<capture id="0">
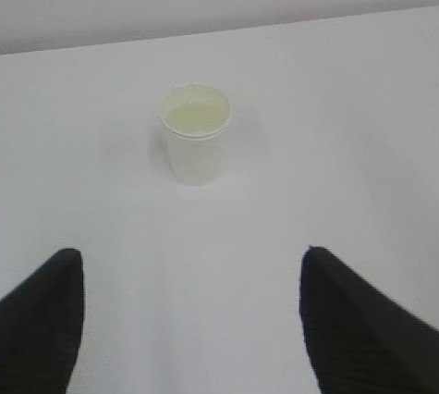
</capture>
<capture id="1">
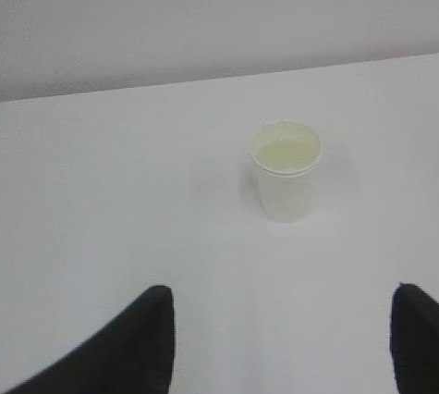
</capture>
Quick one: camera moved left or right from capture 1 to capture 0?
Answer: right
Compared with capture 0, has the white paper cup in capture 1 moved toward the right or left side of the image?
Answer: right
